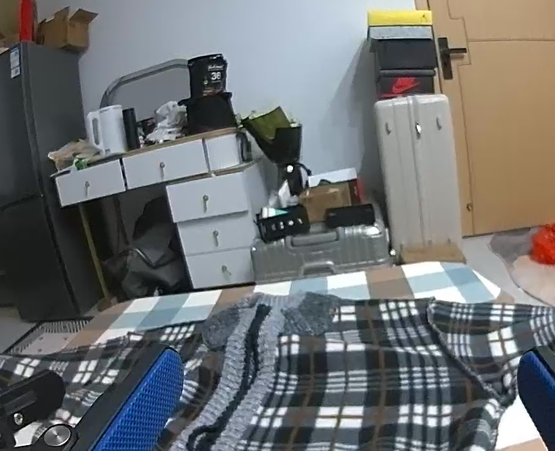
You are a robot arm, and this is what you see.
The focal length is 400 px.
1. Depth estimate for the surface at (478, 402), please.
0.30 m.
2. What's the additional depth of the surface at (110, 87) compared with the surface at (409, 37)?
0.54 m.
3. Let me check the distance from the surface at (409, 37) to the surface at (303, 265).
0.97 m.
4. If you stretched a string from the surface at (335, 147) straight to the surface at (227, 151), how long would it be?
0.59 m.
5. Estimate the camera's range to the surface at (335, 147).
1.92 m.
6. whats closer to the camera the surface at (227, 151) or the surface at (303, 265)
The surface at (303, 265).
7. Give me the direct distance from the surface at (478, 402) to the surface at (427, 19).
1.50 m.
